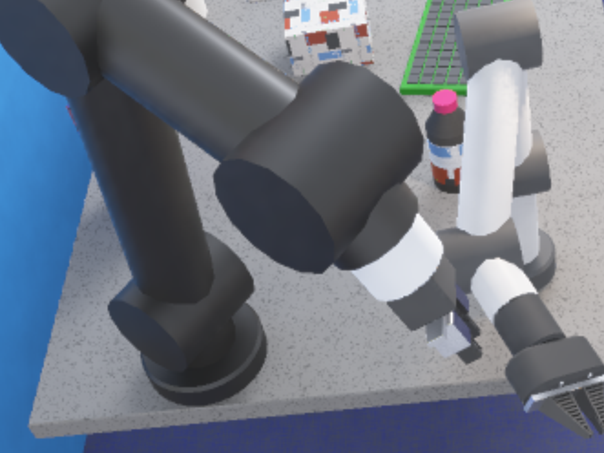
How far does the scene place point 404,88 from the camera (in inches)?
61.13

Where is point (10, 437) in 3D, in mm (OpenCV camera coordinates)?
(-500, 363, 1918)

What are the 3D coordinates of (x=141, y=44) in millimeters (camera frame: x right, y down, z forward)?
(-119, -136, 841)

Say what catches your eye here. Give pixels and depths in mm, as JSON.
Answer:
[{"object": "bottle", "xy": [446, 141], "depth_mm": 1341}]

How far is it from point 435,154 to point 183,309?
39.9 cm

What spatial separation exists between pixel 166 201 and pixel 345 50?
2.090 feet

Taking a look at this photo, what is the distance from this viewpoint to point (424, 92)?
1.547 metres

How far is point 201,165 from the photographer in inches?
60.76

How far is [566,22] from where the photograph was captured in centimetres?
160.6

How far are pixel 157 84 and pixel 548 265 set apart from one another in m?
0.585

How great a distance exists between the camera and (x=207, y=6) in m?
1.820

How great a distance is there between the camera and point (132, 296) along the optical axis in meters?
1.164

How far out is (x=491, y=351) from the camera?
121.5 cm

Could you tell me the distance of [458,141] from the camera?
4.405 feet

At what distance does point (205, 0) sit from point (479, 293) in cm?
96.0
